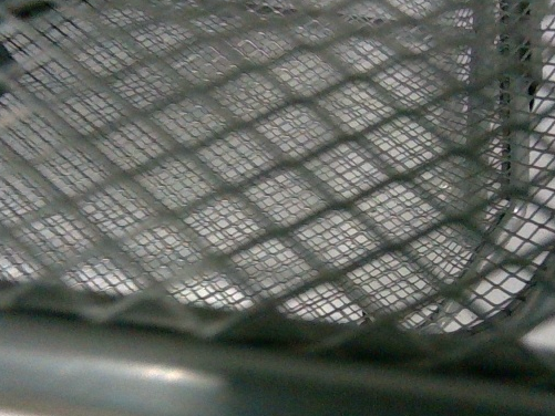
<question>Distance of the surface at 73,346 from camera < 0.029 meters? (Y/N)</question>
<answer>N</answer>
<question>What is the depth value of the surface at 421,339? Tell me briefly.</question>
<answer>About 0.059 meters.</answer>
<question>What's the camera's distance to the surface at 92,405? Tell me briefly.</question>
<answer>Depth: 0.056 meters.</answer>
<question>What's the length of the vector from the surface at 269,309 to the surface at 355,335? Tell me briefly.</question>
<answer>Best guess: 0.012 meters.</answer>
